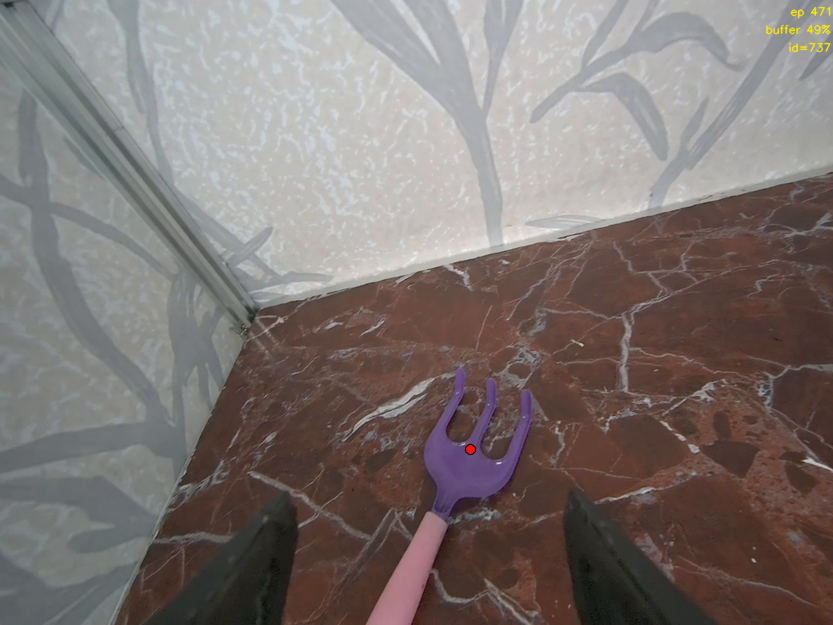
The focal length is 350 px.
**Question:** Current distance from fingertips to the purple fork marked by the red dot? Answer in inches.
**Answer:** 7.6

